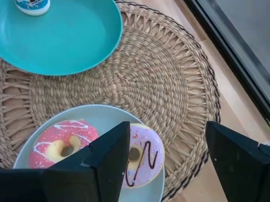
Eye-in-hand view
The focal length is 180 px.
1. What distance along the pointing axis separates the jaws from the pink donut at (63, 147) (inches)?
3.8 inches
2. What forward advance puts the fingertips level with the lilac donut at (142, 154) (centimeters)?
9.7 centimeters
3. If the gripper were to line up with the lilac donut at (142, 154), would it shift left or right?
Left
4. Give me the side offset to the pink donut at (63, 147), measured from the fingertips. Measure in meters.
Left 0.125 meters
